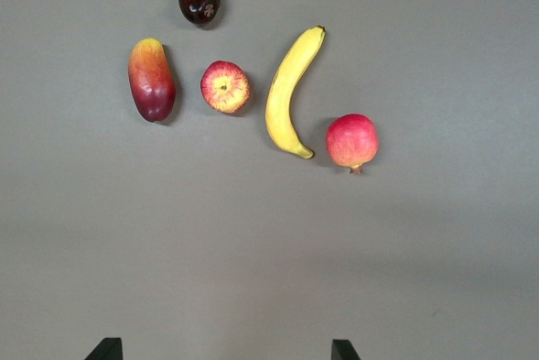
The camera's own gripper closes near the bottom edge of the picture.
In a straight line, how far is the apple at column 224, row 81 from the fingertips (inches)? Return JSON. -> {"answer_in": 17.2}
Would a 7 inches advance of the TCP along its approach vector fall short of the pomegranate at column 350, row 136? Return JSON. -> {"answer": true}
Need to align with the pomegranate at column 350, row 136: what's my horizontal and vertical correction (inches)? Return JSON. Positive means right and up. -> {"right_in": 6.1, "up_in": 6.1}
